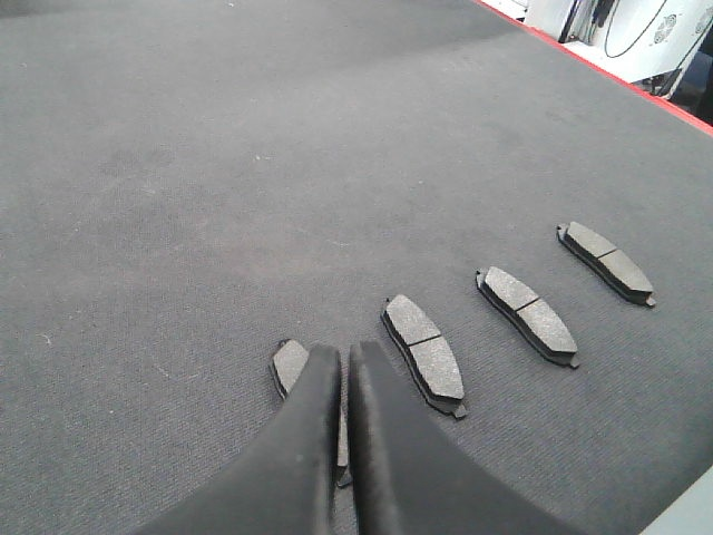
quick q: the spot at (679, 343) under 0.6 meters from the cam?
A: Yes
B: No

A: Yes

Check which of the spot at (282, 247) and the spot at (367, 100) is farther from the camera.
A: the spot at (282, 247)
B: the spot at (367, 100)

B: the spot at (367, 100)

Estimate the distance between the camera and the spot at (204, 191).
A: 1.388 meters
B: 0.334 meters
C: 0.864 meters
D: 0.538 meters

D: 0.538 meters

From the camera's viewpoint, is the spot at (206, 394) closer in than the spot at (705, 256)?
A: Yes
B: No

A: Yes

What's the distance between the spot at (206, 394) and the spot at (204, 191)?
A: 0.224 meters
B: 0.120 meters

A: 0.224 meters

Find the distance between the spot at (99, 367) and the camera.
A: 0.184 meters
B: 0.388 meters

B: 0.388 meters

